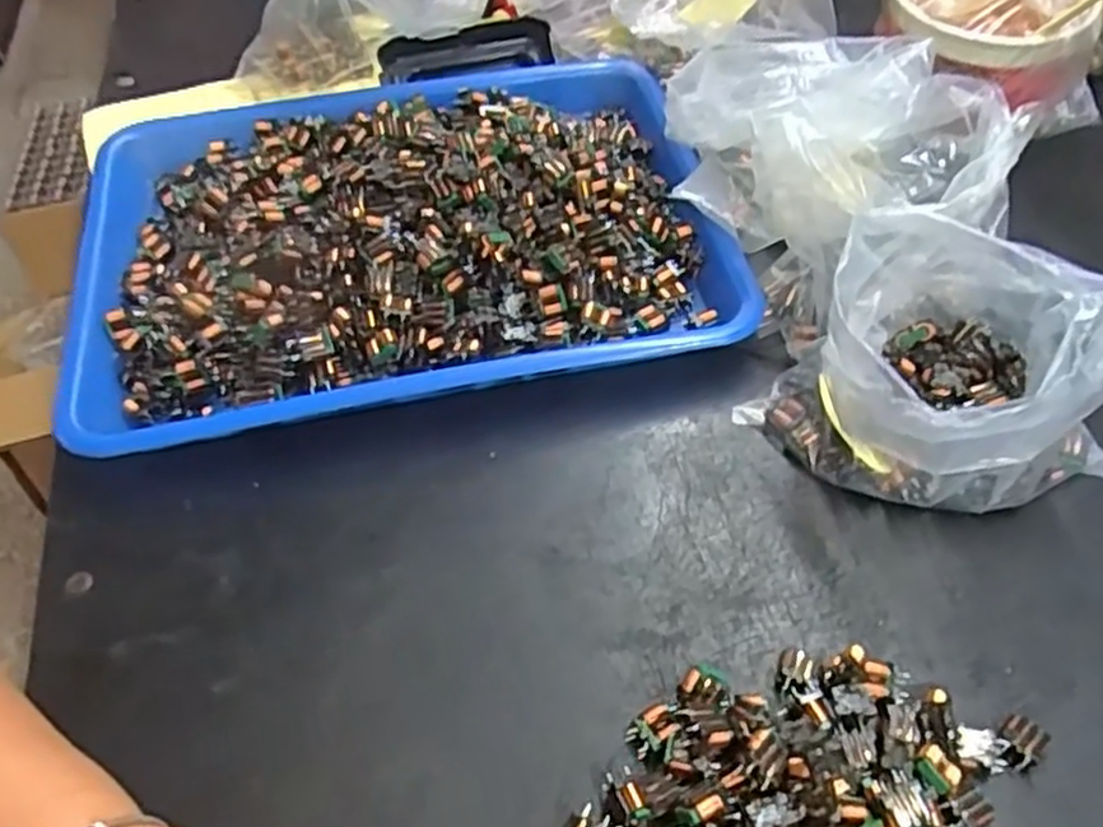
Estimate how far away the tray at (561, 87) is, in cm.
46.9
